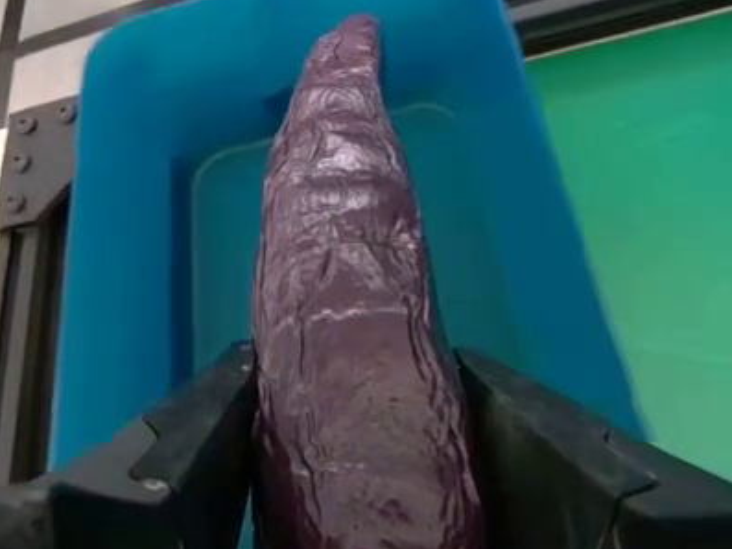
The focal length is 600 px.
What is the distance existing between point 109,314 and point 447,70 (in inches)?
5.61

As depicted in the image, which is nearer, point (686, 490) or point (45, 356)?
point (686, 490)

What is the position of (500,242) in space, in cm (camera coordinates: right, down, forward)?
(4.4, -1.1, 20.6)

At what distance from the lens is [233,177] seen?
230 mm

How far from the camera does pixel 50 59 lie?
1.597 metres

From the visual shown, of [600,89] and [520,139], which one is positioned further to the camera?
[600,89]

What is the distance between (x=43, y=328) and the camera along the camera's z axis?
0.691 ft

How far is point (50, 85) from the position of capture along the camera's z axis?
5.079 ft

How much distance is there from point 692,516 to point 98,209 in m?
0.162

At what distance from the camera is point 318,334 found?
91mm

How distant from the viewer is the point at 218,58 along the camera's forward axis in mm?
194

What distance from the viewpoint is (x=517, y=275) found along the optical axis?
0.198 metres

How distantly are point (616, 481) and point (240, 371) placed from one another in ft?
0.178

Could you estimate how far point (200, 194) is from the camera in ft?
0.752

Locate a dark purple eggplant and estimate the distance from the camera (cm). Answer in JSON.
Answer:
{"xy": [356, 310], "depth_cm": 9.3}

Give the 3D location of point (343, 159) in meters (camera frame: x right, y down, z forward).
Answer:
(-0.004, -0.021, 0.111)

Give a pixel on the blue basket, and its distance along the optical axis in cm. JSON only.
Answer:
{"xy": [124, 234], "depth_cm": 18.0}

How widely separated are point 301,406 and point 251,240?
141mm

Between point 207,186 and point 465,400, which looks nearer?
point 465,400
